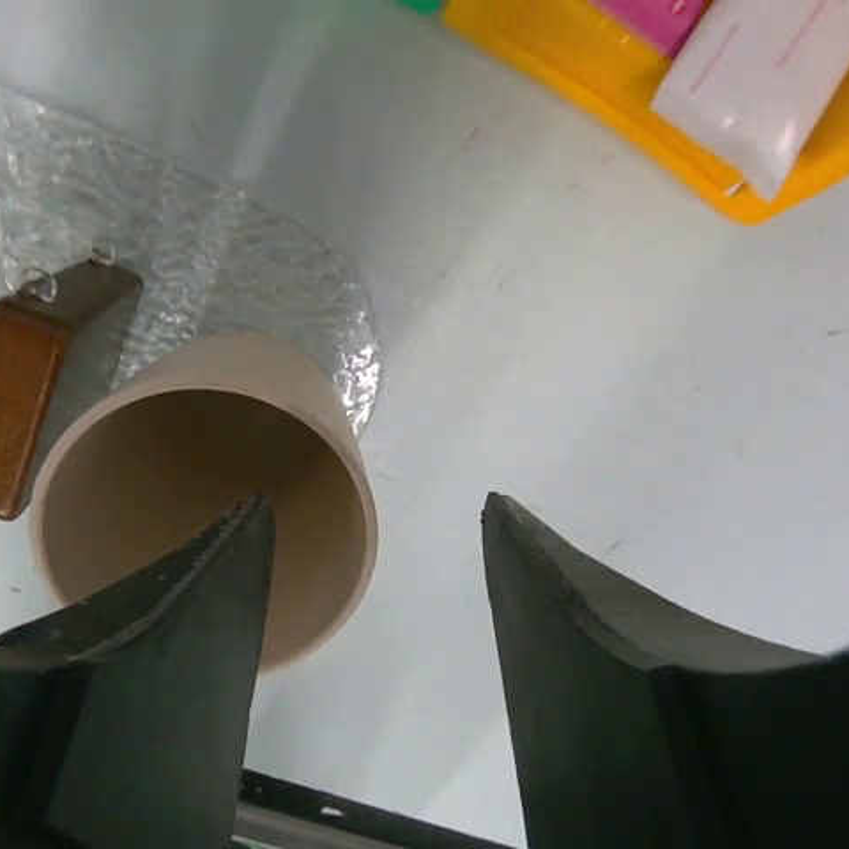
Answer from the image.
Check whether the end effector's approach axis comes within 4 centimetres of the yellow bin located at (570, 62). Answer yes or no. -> no
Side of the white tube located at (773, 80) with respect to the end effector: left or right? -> right
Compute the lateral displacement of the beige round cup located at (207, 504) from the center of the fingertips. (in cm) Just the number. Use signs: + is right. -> -5.6
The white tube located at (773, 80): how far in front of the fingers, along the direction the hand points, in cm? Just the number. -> 10.7
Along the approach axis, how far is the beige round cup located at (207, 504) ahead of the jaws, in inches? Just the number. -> 1.7
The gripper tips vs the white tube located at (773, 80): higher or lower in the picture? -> lower
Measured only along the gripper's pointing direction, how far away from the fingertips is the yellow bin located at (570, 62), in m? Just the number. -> 0.118
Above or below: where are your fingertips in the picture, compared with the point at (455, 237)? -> below
